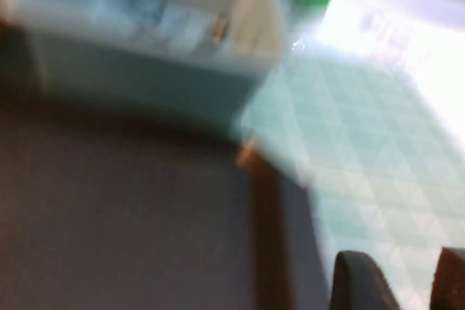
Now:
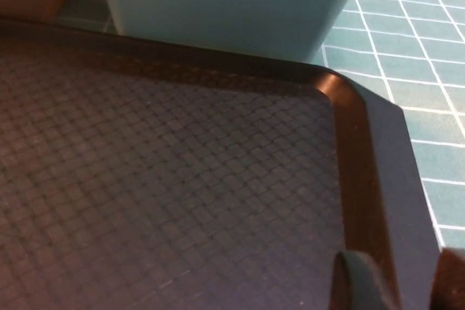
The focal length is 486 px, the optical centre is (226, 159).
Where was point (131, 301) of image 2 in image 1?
out of view
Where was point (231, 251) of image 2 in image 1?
[140, 309]
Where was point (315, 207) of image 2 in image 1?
[224, 269]
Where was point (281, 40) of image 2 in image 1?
[200, 113]
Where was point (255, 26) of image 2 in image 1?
[177, 98]
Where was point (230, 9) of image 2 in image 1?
[155, 80]
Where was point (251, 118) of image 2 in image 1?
[168, 182]
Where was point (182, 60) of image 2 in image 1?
[105, 123]
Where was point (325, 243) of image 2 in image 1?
[232, 304]
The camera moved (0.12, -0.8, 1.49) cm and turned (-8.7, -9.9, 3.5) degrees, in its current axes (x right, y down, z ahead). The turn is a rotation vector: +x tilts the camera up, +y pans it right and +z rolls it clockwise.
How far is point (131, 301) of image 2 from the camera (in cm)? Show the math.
Match in image 1: out of view, so can't triangulate
Estimated depth ~ 22.9 cm
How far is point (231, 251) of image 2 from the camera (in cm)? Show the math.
Match in image 1: (140, 309)
Lens distortion: small
Corrected for the turn = (140, 309) rotated by (8.7, 9.9, -3.5) degrees = (233, 232)
Shift in y = 232 - 251 = -19 px
Pixels from centre = 232 - 159 = 73 px
Depth = (focal length * move down - pixels from centre * move ahead) / shift = (486 * (-0.8) - 73 * 1.49) / (-19) = (-388.8 - 108.77) / (-19) = -497.57 / (-19) = 26.2 cm
